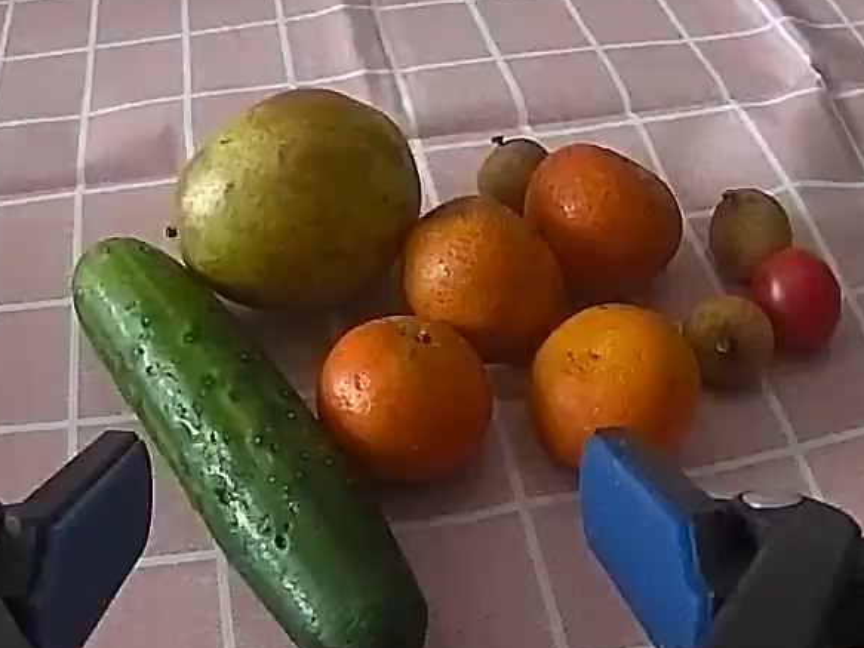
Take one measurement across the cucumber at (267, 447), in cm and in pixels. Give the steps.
Actual size ≈ 3.6 cm
Endpoints: (191, 504), (313, 415)
Size in the image = √((313 - 191)² + (504 - 415)²) = 151 px
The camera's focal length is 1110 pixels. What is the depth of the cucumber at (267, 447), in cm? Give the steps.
Distance = focal length · actual size / size in the image = 1110 · 3.6 / 151 = 26.5 cm
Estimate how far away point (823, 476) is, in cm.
27.0
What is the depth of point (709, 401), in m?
0.29
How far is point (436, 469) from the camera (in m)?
0.26
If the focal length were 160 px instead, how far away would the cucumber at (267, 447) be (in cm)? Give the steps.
Distance = focal length · actual size / size in the image = 160 · 3.6 / 151 = 3.8 cm
